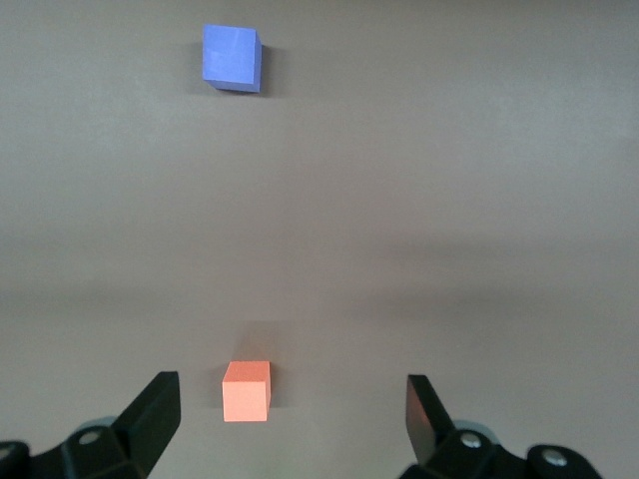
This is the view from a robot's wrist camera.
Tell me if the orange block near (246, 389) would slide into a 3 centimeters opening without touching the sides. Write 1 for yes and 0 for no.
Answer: 0
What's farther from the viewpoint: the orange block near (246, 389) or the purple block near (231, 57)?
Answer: The orange block is the farther one.
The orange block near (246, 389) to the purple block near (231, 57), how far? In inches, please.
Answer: ~17.0 inches
